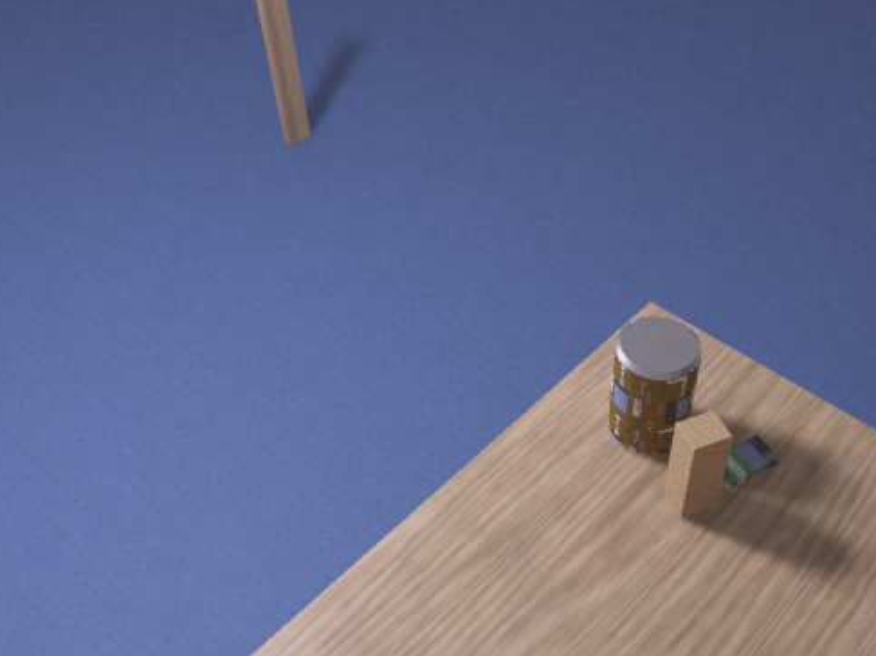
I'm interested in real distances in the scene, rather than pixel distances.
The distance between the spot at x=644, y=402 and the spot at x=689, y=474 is 3 inches.
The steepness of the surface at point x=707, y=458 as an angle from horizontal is 90°.
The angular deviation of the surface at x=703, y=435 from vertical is 89°.
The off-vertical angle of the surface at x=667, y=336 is 90°.
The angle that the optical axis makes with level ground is 45°.
